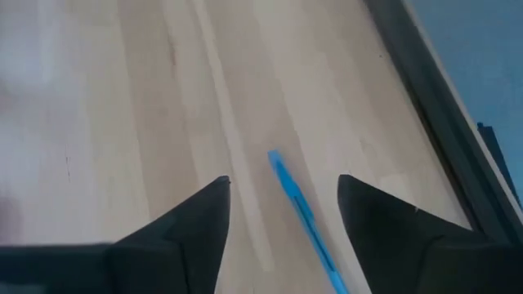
* **fingertip advance needed to reach the blue pen at x=304, y=219 (meters):** 0.082
* **the blue pen at x=304, y=219 side relative to gripper (left/right):** right
* **required vertical gripper shift to the blue pen at x=304, y=219, wrist frame (meters; use signs: + is up):** -0.073
